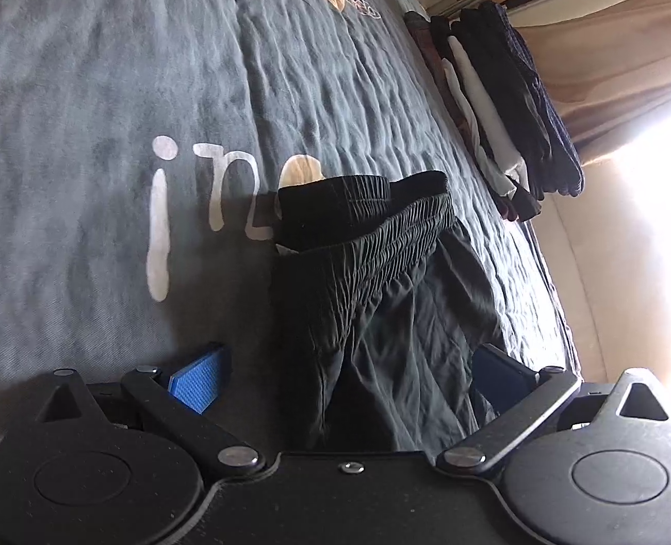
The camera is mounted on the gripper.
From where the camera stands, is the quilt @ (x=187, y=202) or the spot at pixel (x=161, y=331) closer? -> The nearer one is the spot at pixel (x=161, y=331).
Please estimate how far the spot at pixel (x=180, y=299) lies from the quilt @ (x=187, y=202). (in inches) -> Roughly 1.7 in in a straight line.
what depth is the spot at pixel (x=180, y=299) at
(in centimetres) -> 14.4 cm from the camera.
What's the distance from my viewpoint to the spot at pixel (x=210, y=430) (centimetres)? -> The depth is 7.1 cm.
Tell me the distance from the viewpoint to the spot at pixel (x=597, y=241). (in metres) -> That's 1.279 m.
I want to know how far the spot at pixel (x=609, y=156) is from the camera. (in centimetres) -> Looks like 117.0 cm.
